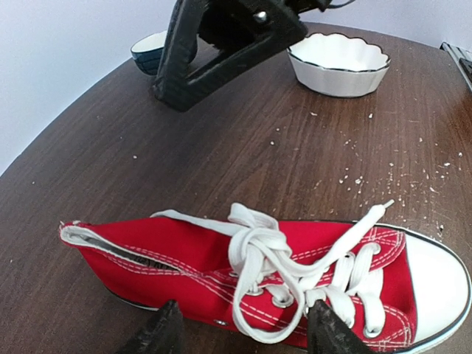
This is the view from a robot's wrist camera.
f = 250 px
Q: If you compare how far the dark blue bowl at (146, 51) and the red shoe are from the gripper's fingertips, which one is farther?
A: the dark blue bowl
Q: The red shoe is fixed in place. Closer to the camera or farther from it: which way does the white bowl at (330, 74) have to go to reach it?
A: closer
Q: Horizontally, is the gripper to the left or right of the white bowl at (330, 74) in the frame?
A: left
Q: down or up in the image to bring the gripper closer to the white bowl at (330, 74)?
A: up
